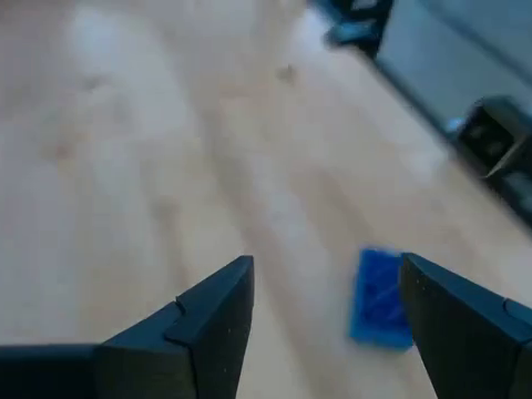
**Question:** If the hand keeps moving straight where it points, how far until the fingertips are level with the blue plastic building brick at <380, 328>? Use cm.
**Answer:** Approx. 4.8 centimetres.

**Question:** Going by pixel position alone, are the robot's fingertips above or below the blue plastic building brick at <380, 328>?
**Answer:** Above.

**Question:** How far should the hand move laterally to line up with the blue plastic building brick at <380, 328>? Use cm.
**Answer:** Right by 3.4 centimetres.

